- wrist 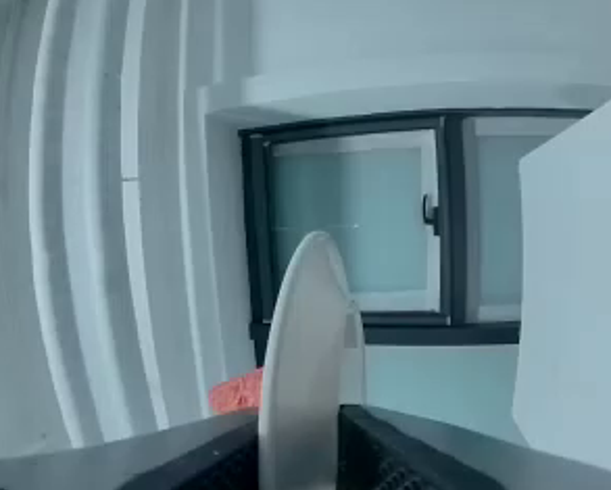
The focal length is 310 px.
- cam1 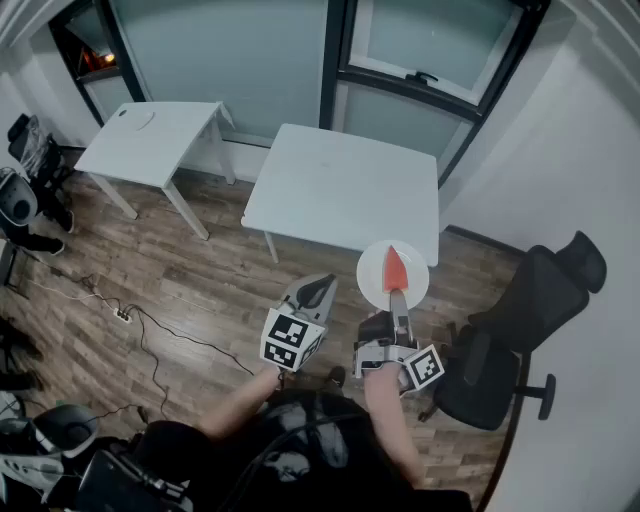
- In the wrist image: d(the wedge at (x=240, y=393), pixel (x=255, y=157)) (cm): 128.0
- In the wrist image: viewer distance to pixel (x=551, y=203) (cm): 61.7
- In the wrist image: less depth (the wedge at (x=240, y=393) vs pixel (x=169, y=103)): wedge at (x=240, y=393)
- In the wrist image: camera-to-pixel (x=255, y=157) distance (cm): 131.7
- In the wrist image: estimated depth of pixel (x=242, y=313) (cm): 133.5
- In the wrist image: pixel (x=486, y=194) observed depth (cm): 115.9
